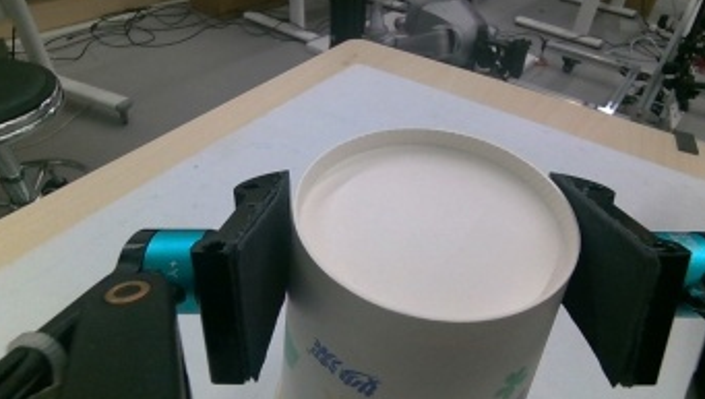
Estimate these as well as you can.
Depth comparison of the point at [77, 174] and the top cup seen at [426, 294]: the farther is the point at [77, 174].
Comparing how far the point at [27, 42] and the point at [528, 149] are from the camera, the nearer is the point at [528, 149].
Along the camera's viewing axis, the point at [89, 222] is 13.2 inches out.
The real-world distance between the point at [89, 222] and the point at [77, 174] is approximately 44.5 inches.
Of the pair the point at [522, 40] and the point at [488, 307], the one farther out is the point at [522, 40].
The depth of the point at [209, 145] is 16.3 inches.
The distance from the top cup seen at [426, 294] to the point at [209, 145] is 14.5 inches.
